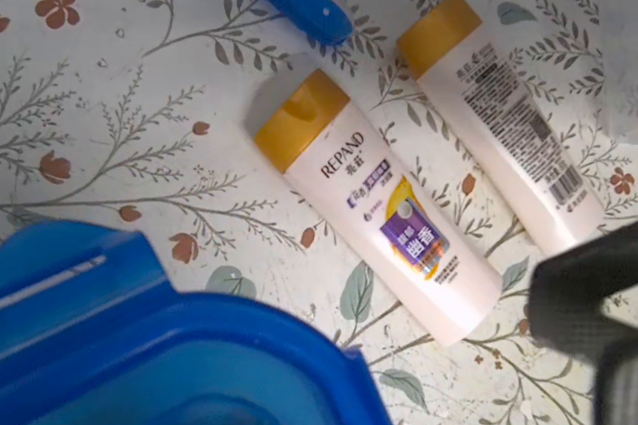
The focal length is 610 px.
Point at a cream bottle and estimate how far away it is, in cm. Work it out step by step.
Pixel: (457, 62)
Edges: (469, 150), (536, 106)
Size in pixels = sqrt((536 - 469)^2 + (150 - 106)^2) = 80 px
Physical size ≈ 3.5 cm
Distance from the camera = focal length * physical size / size in pixels = 610 * 3.5 / 80 = 26.7 cm
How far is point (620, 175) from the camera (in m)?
0.319
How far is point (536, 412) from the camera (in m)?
0.286
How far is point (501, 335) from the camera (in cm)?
28.4
